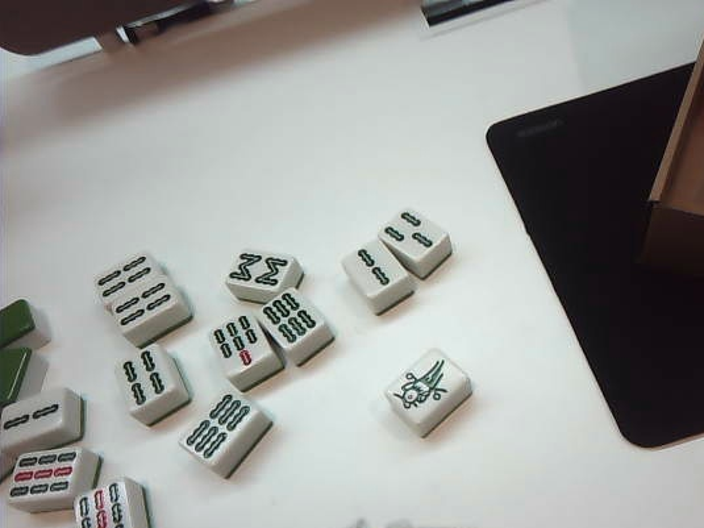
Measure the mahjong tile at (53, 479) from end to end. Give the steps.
True size ≈ 4.9 cm
Edge pixels: (11, 479), (95, 479)
Apparent size = 95 - 11 = 84 px
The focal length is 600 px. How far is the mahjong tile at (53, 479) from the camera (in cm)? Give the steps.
Depth = focal length * true size / apparent size = 600 * 4.9 / 84 = 35.0 cm
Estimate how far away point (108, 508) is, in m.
0.344
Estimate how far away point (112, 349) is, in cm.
43.4
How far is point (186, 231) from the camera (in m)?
0.486
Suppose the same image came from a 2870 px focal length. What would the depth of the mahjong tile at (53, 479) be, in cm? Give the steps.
Depth = focal length * true size / apparent size = 2870 * 4.9 / 84 = 167.4 cm
